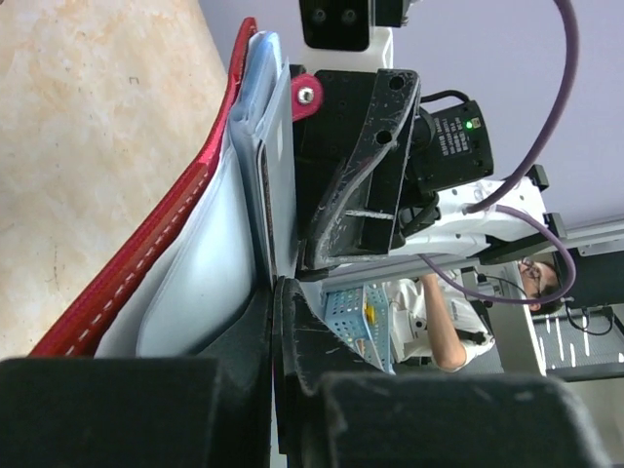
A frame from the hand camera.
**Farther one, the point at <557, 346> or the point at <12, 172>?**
The point at <557, 346>.

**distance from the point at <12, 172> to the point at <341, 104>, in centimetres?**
22.5 cm.

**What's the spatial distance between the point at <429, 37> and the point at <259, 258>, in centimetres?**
63.6 cm.

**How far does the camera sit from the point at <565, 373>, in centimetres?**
426.2 cm.

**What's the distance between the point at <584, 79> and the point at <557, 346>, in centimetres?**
441.0 cm.

